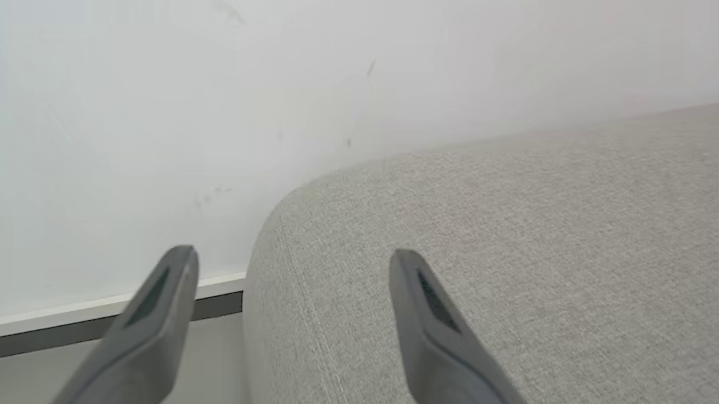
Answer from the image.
The actual distance between pixel (448, 21) and pixel (264, 382) is close to 486 mm.
Relative to the camera, pixel (143, 254) sits at a depth of 633 mm.
Seen from the camera, pixel (544, 21) lies at a depth of 652 mm.
